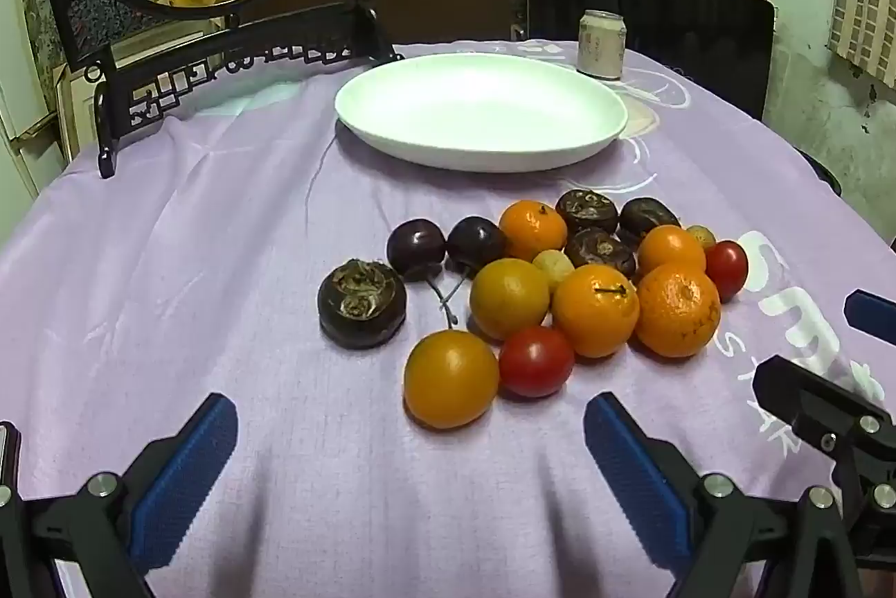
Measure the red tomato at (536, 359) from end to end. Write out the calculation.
Real size ≈ 2.8 cm
Endpoints: (536, 326), (536, 397)
Size in the image = 397 - 326 = 71 px
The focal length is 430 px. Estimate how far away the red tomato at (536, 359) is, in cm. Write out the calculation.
Distance from the camera = focal length * real size / size in the image = 430 * 2.8 / 71 = 17.0 cm
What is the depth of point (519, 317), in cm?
17.4
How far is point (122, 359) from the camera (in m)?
0.188
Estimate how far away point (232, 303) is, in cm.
21.6
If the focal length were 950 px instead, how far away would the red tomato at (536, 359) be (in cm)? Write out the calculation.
Distance from the camera = focal length * real size / size in the image = 950 * 2.8 / 71 = 37.5 cm
